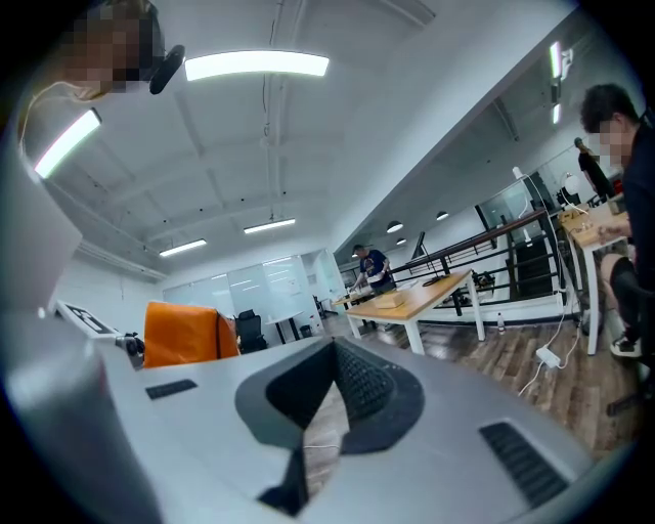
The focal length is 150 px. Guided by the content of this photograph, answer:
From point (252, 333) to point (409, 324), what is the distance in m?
2.765

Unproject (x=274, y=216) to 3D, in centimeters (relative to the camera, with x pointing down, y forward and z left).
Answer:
(-123.6, 406.9, 162.0)

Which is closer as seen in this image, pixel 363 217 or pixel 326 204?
pixel 363 217

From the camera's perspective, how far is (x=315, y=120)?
2.114 metres

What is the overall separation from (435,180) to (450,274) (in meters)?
5.338

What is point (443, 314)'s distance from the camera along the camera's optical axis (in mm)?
1960

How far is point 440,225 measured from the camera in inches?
246.51

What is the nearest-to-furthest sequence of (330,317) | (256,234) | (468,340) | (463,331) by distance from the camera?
(468,340)
(463,331)
(256,234)
(330,317)

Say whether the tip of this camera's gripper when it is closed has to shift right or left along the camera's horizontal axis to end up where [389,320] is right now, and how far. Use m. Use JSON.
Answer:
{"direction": "right", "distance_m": 0.392}

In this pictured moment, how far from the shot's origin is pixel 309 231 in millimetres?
4761

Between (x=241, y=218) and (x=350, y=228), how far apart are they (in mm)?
2881

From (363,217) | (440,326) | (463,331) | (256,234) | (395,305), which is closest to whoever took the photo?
(395,305)

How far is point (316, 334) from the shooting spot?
3.994m

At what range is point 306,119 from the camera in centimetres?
204.7

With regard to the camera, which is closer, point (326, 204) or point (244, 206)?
point (244, 206)

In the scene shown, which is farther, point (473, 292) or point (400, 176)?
point (400, 176)

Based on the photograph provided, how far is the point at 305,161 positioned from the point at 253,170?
1.105 metres

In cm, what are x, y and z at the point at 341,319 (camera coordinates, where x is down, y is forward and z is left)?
(193.0, 484.8, -27.4)

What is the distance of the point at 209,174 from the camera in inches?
89.91

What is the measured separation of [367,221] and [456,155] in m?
4.208

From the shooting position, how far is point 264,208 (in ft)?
11.901

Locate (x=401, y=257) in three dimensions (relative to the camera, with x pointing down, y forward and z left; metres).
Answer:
(-0.165, 7.259, -3.394)

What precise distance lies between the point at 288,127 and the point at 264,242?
10.119ft

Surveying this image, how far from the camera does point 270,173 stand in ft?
9.594

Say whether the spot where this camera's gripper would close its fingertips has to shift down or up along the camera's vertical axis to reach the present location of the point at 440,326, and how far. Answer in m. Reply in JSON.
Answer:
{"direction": "down", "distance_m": 0.870}

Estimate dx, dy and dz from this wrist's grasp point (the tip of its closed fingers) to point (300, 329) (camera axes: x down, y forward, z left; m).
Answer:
(1.795, 3.820, 0.872)

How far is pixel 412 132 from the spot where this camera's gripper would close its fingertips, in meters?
2.374
